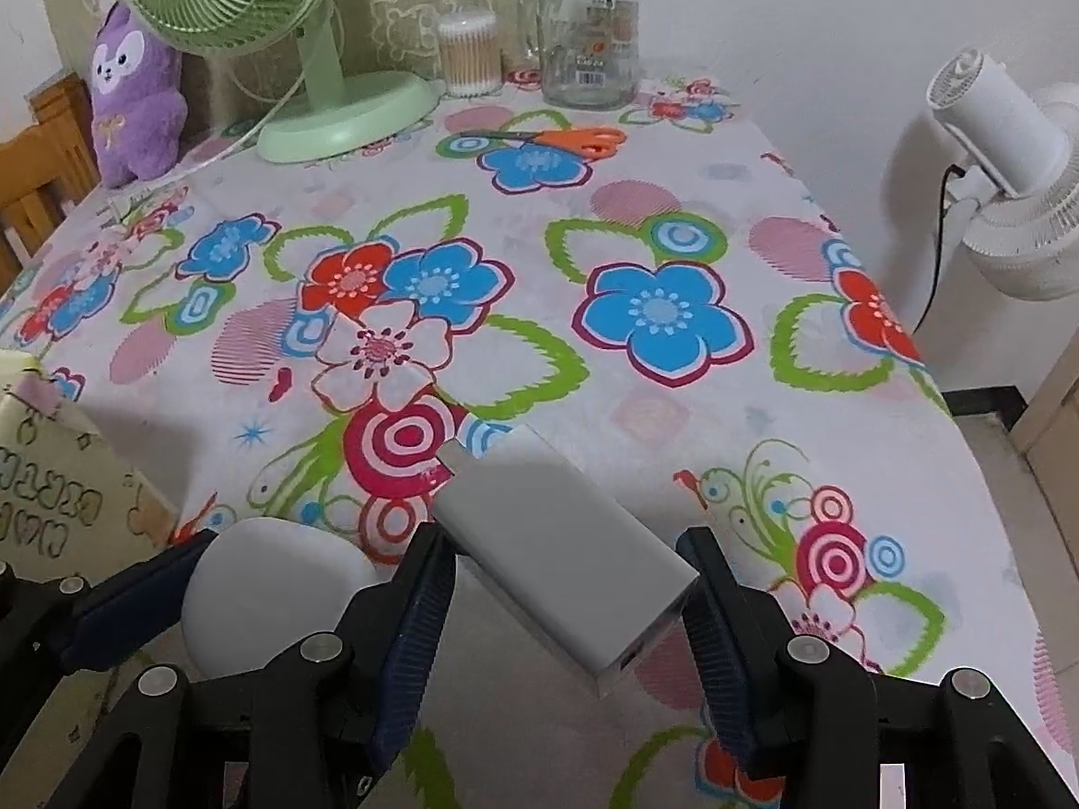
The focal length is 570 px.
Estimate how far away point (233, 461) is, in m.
0.211
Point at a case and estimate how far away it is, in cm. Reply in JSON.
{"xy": [275, 584], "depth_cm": 11.3}
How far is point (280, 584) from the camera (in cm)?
11.3
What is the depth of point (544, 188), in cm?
33.9
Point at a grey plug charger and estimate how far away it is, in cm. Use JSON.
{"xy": [564, 572], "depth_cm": 9.1}
